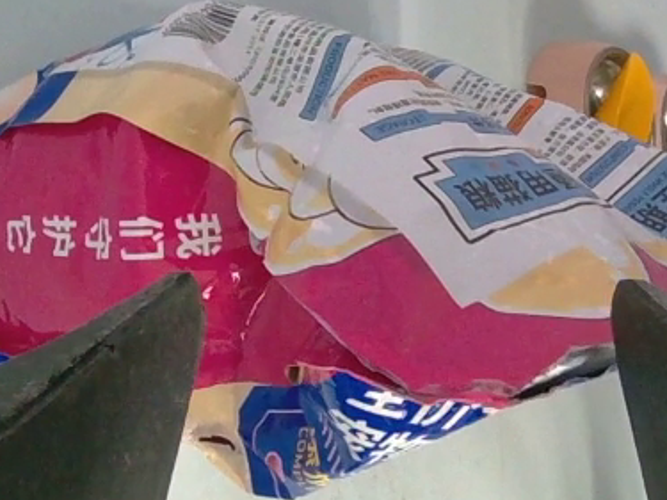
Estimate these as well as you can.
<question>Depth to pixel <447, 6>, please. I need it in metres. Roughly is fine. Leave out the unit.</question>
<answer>0.58</answer>
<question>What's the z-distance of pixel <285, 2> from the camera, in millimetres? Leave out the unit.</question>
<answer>470</answer>
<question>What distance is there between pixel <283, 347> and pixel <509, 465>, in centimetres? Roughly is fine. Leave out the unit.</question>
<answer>42</answer>
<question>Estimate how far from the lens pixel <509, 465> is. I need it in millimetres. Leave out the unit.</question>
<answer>621</answer>
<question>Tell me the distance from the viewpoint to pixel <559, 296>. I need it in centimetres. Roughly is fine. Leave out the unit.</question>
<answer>18</answer>
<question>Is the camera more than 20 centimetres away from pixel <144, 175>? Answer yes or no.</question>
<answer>yes</answer>
